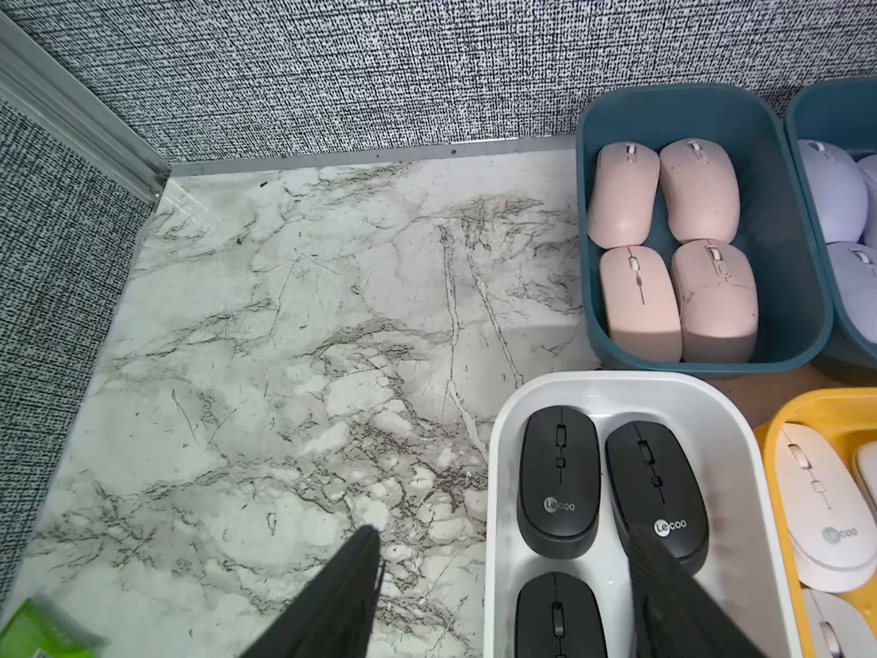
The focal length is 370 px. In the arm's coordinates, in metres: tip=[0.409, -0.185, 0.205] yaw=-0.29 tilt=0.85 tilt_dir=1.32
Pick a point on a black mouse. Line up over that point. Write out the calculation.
Black mouse: at (558, 499)
Where the gripper would land: (508, 511)
Error right in the picture ~ 0.033 m
Error up in the picture ~ 0.008 m
Picture right, in the arm's axes = (cos(yaw), sin(yaw)) = (cos(-0.29), sin(-0.29)) = (0.958, -0.286)
Picture up, in the arm's axes = (-sin(yaw), cos(yaw)) = (0.286, 0.958)
Move = error right * picture right + error up * picture up = 0.033 * (0.958, -0.286) + 0.008 * (0.286, 0.958) = (0.034, -0.002) m
Target = tip + move = (0.409, -0.185) + (0.034, -0.002) = (0.443, -0.187) m
Distance to move = sqrt(0.034**2 + (-0.002)**2) = 0.034 m
Lined up to begin with (within 0.02 m)? 0.034 >= 0.02, so no
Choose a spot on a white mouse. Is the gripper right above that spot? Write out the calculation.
White mouse: at (832, 526)
Where the gripper would land: (508, 511)
Error right in the picture ~ 0.202 m
Error up in the picture ~ -0.009 m
Picture right, in the arm's axes = (cos(yaw), sin(yaw)) = (cos(-0.29), sin(-0.29)) = (0.958, -0.286)
Picture up, in the arm's axes = (-sin(yaw), cos(yaw)) = (0.286, 0.958)
Move = error right * picture right + error up * picture up = 0.202 * (0.958, -0.286) + (-0.009) * (0.286, 0.958) = (0.191, -0.066) m
Target = tip + move = (0.409, -0.185) + (0.191, -0.066) = (0.600, -0.251) m
Distance to move = sqrt(0.191**2 + (-0.066)**2) = 0.202 m
Lined up (within 0.02 m)? 0.202 >= 0.02, so no
